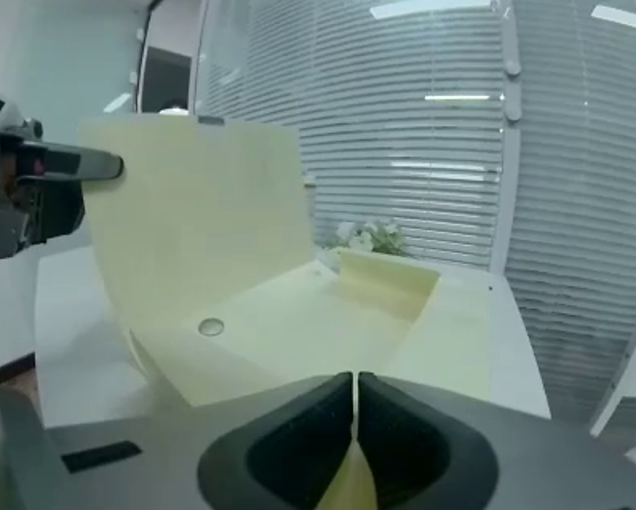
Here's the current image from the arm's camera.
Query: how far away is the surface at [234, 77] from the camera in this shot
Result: roughly 75 cm
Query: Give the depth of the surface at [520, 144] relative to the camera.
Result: roughly 34 cm
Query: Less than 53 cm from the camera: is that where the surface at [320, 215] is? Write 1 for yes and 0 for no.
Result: 0
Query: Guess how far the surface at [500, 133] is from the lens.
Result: roughly 37 cm
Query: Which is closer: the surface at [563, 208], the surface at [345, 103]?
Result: the surface at [563, 208]
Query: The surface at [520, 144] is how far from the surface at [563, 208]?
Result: roughly 16 cm
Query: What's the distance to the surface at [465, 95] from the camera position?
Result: roughly 39 cm
